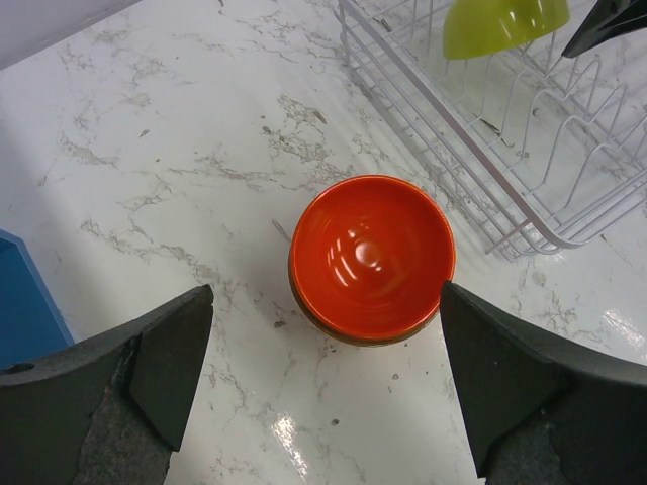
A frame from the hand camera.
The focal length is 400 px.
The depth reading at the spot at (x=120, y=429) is 8.5cm.
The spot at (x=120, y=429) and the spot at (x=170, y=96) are 42.3cm apart.
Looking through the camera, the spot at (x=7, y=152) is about 40.9cm away.
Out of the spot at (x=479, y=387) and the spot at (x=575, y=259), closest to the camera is the spot at (x=479, y=387).
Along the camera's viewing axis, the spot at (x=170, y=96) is 43.2cm out.
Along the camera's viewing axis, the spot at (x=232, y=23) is 46.6cm out.
